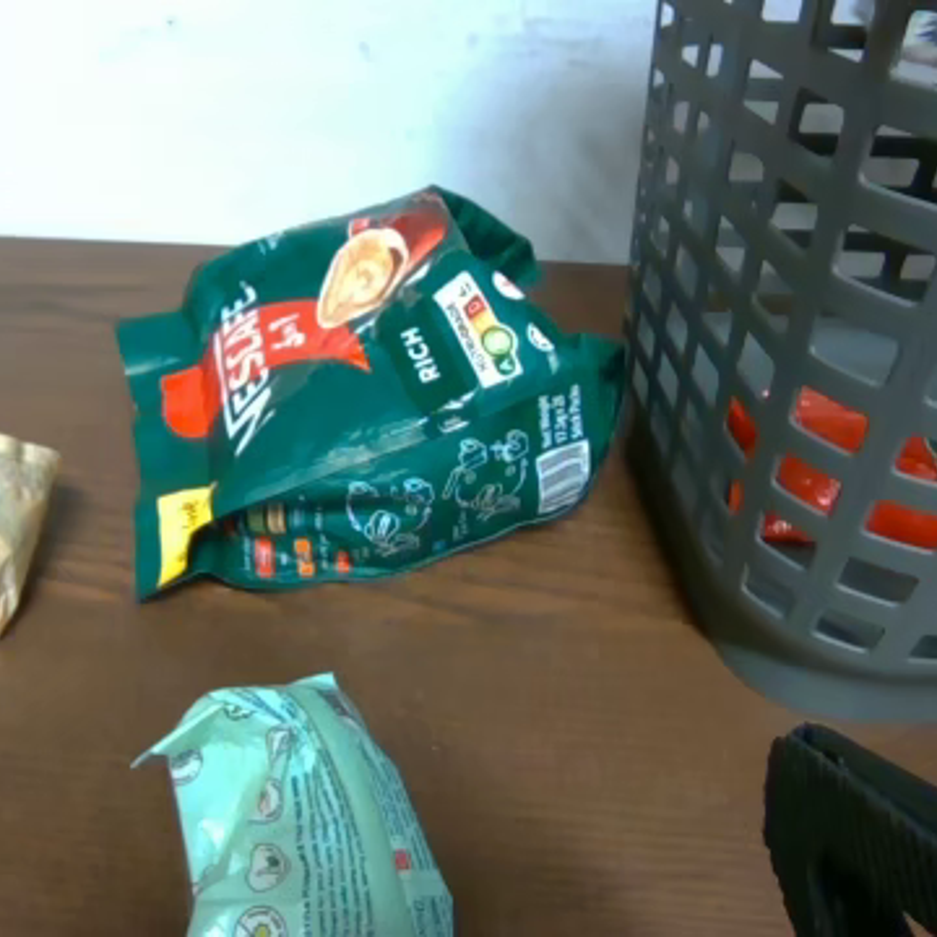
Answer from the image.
the move, not forward, that aims the claw at the small teal packet? Report lengths in cm. A rough figure will do. Reply in plain English.

Approximately 1 cm to the left and 10 cm down.

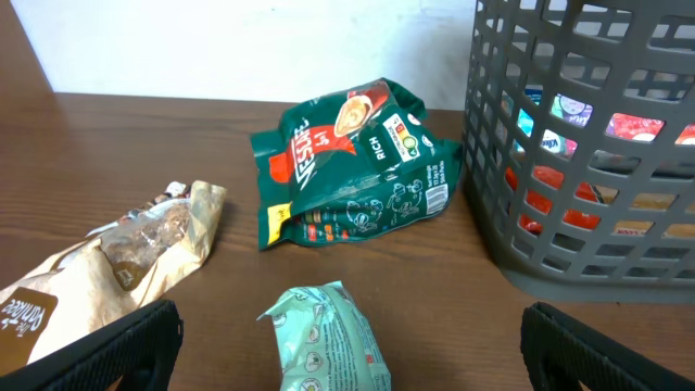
the move, not forward, that aims the claw at the small teal packet seen at 331,358? Report lengths in cm. A rough figure will do. Reply in plain English.

Approximately 1 cm to the left and 10 cm down.

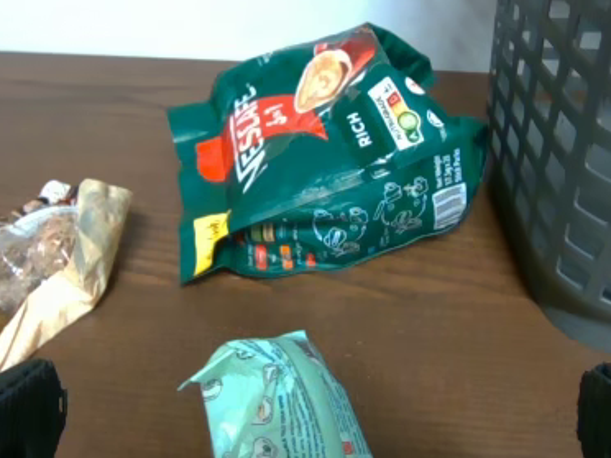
the move, not forward, that aims the claw at the small teal packet? Report lengths in cm. A rough figure will do. Reply in plain English.

Approximately 1 cm to the left and 10 cm down.

